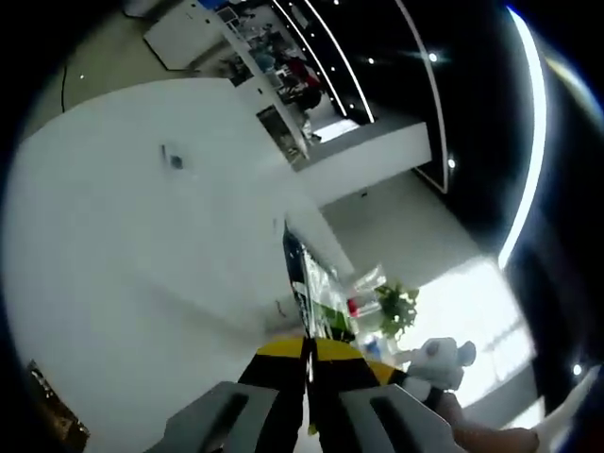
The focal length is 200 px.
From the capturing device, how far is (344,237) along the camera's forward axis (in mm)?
3209

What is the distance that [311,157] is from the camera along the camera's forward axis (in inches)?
104.69

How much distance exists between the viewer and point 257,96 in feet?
5.218

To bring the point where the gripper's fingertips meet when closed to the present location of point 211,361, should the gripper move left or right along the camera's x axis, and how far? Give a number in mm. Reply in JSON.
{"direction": "left", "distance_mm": 100}

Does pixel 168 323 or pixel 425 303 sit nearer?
pixel 168 323

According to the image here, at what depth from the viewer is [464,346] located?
17.2 centimetres

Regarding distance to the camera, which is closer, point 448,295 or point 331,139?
point 448,295

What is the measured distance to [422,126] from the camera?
2.103 metres

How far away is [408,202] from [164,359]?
11.559 feet

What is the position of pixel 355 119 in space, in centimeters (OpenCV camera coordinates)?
(128.5, -370.5, 486.8)

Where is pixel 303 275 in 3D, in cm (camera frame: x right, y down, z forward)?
(-0.5, 1.9, 13.3)

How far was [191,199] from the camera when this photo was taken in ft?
0.760

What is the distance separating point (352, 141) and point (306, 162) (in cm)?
72.9

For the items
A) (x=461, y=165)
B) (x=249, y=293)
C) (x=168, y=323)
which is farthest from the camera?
(x=461, y=165)

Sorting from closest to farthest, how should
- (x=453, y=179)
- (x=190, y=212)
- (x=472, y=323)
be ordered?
1. (x=190, y=212)
2. (x=472, y=323)
3. (x=453, y=179)

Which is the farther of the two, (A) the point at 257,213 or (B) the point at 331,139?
(B) the point at 331,139

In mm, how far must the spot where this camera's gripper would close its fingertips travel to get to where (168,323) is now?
132

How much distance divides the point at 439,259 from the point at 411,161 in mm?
1472

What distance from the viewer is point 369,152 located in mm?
2420

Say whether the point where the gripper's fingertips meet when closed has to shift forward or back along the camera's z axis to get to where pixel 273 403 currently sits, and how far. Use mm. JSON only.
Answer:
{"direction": "back", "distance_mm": 74}

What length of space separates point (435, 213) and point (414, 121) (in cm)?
147.9

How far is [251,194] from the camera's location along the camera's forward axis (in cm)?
41.7

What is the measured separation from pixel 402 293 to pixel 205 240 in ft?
3.685

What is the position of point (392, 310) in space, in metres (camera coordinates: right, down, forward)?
(0.456, 0.363, 1.021)

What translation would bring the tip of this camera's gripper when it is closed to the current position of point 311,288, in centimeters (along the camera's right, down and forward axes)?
(0.3, -2.1, 1.3)

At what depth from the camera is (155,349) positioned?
11.3cm

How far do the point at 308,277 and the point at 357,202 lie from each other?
3.530m
